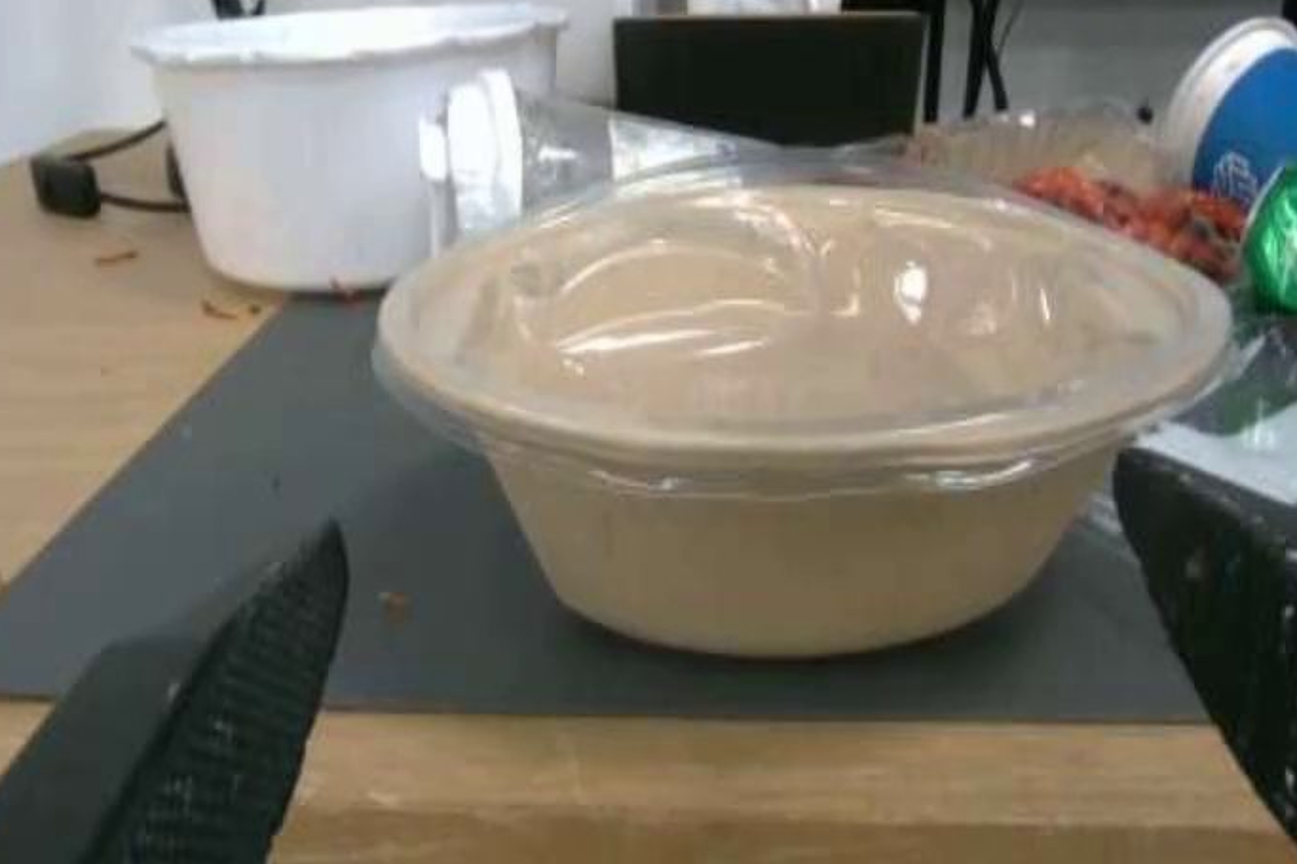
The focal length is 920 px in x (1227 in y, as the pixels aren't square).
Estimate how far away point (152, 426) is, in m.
0.355
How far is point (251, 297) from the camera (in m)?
0.461
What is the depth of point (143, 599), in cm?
26.4
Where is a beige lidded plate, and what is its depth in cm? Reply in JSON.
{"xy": [800, 388], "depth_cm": 26.3}
